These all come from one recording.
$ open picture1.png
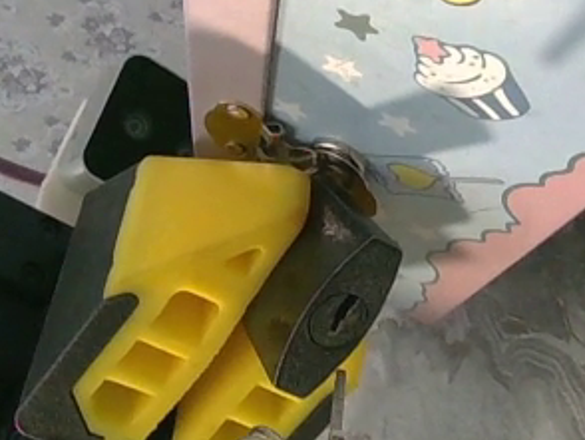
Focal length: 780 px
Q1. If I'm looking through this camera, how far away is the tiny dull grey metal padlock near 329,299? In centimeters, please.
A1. 13.2

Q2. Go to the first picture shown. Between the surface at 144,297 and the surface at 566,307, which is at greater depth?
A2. surface at 566,307

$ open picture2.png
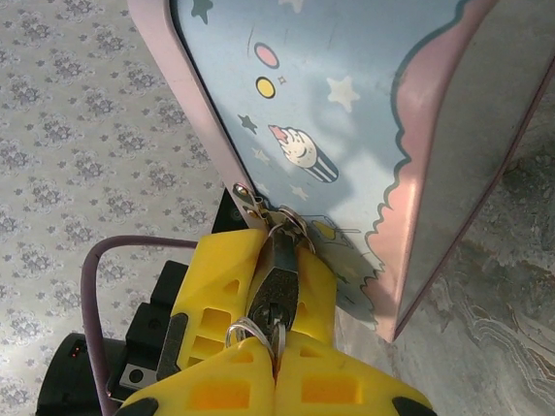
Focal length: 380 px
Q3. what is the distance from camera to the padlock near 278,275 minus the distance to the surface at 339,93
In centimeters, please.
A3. 3.6

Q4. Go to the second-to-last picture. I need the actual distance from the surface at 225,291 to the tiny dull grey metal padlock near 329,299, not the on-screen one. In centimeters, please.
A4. 2.2

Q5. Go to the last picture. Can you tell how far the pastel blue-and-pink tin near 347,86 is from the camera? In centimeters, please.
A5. 6.3

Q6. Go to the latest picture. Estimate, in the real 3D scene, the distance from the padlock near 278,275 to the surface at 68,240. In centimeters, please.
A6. 66.5

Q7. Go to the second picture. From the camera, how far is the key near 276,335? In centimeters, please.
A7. 9.1

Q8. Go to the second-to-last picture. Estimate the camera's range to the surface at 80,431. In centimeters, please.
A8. 15.6

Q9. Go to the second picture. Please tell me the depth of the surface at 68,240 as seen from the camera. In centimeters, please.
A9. 65.5

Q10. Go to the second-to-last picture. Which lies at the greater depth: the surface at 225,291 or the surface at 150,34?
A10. surface at 150,34

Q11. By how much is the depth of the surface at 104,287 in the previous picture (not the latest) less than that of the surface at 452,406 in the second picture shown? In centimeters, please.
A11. 9.0

